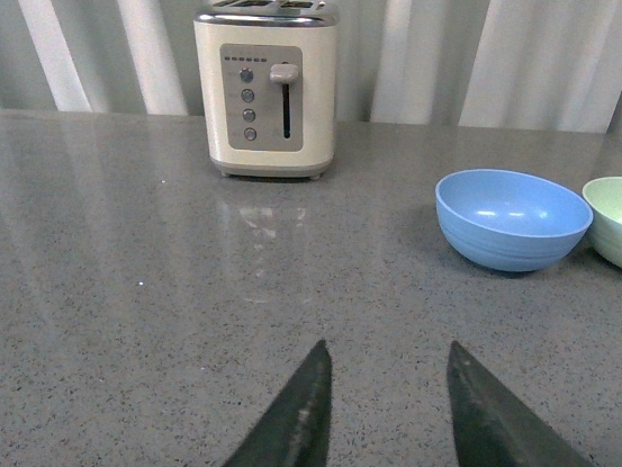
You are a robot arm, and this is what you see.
gripper aperture needed for the blue bowl?
Around 11.9 centimeters across.
I want to know how far the blue bowl is from the camera.
About 44.8 centimeters from the camera.
